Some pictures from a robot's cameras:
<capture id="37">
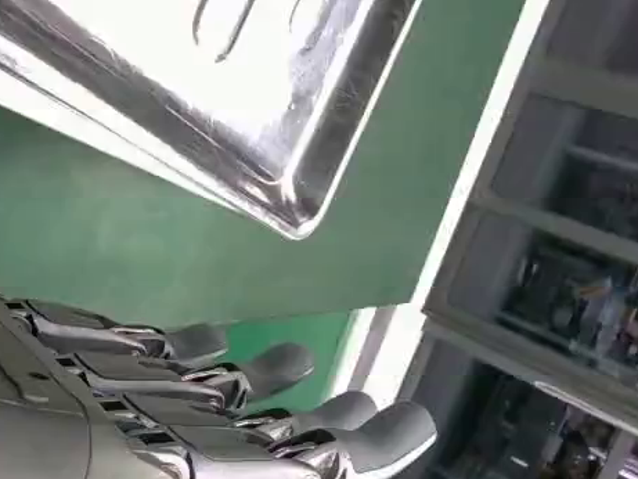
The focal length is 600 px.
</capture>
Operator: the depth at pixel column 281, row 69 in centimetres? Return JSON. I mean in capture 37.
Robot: {"value_cm": 23.9}
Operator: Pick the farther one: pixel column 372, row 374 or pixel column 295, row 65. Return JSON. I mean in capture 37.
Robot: {"value": "pixel column 372, row 374"}
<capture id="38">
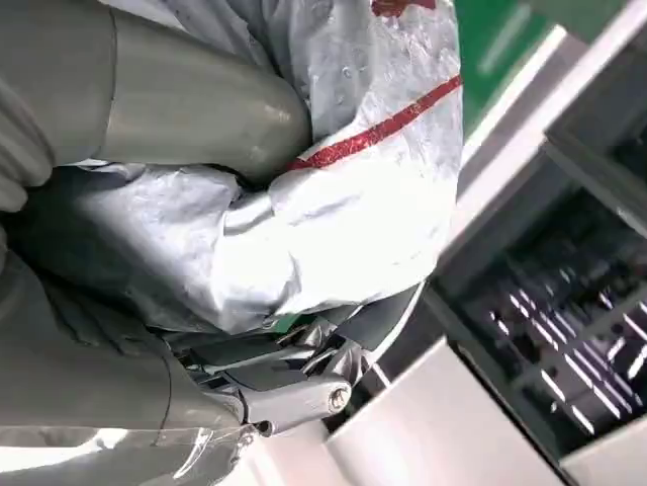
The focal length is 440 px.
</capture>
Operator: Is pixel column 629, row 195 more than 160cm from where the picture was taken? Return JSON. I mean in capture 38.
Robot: {"value": true}
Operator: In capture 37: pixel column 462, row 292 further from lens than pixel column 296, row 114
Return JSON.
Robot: {"value": true}
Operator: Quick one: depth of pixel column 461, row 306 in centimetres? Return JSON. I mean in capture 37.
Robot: {"value_cm": 307.8}
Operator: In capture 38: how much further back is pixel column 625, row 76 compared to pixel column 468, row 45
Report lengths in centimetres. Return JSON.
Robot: {"value_cm": 195.5}
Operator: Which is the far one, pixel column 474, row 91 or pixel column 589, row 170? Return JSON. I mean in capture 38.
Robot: {"value": "pixel column 589, row 170"}
